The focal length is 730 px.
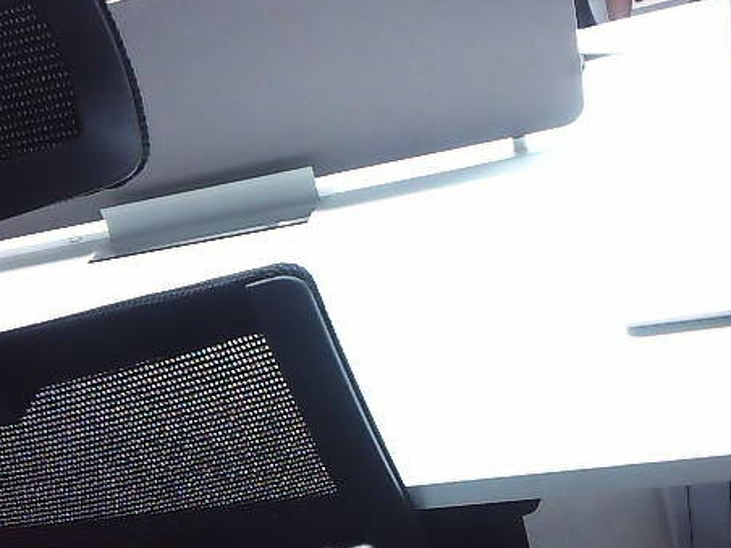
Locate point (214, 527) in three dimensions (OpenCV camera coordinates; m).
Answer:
(-0.106, 0.179, 0.519)

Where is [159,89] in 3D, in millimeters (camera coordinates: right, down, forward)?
(-318, -285, 1163)

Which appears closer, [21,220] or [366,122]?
[366,122]

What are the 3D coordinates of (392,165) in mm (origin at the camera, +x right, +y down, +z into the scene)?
(44, -179, 1219)

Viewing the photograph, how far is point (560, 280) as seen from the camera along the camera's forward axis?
758 mm

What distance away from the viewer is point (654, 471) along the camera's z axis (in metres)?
0.513

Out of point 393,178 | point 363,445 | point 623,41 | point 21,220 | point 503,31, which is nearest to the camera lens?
point 363,445

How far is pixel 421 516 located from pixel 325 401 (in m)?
0.179

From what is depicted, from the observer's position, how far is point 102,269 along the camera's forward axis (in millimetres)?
1147

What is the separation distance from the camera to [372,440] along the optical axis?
47.4cm

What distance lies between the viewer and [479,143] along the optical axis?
3.707 feet

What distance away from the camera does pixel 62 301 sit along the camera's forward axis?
3.500ft

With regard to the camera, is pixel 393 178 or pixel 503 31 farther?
pixel 393 178

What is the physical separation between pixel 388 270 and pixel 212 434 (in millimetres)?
454

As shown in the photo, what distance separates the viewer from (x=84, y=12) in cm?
38.8

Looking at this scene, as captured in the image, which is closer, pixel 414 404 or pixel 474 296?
pixel 414 404

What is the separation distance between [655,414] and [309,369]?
28.3 cm

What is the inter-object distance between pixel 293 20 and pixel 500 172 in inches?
14.59

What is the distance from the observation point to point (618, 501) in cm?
146.8

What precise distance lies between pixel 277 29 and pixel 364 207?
11.25 inches

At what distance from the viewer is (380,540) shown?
1.743 ft

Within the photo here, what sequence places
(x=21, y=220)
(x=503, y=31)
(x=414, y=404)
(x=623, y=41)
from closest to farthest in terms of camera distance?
(x=414, y=404)
(x=503, y=31)
(x=21, y=220)
(x=623, y=41)

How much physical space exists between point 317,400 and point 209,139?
83.3 centimetres
